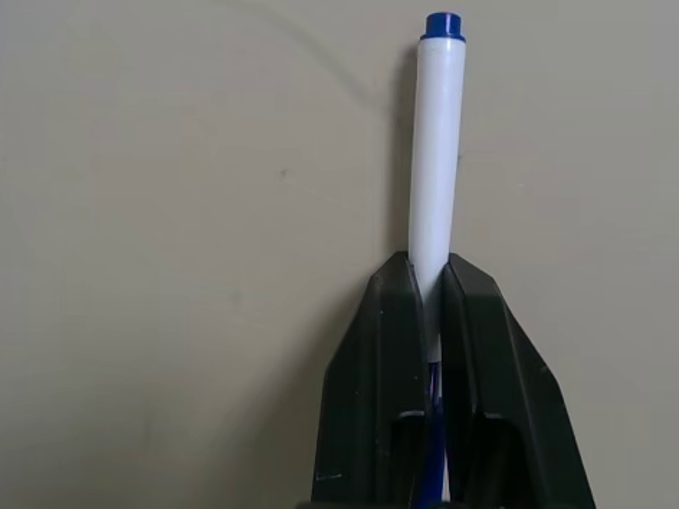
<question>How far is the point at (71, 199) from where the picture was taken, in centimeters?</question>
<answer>13.3 cm</answer>
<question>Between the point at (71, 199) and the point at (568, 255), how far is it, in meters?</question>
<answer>0.114 m</answer>
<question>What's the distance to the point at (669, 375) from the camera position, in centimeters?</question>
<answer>12.4 cm</answer>
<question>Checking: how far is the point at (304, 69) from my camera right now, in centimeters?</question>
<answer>12.5 cm</answer>
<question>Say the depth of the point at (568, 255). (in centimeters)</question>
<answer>12.3 cm</answer>
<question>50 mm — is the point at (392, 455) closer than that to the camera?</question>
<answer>no</answer>
